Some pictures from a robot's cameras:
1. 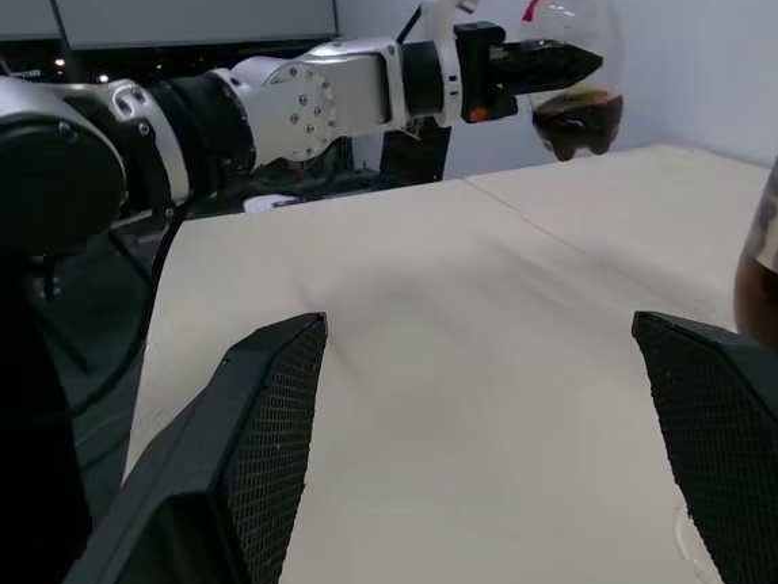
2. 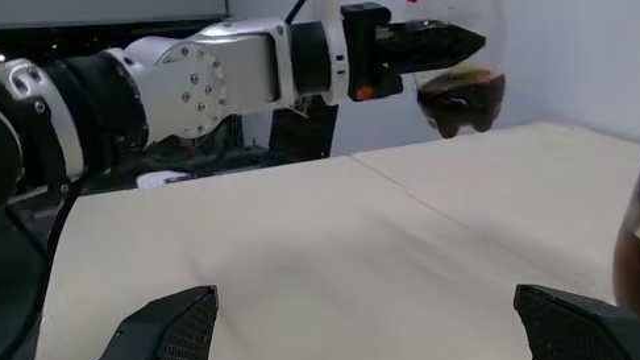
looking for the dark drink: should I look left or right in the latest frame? right
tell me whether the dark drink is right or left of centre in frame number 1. right
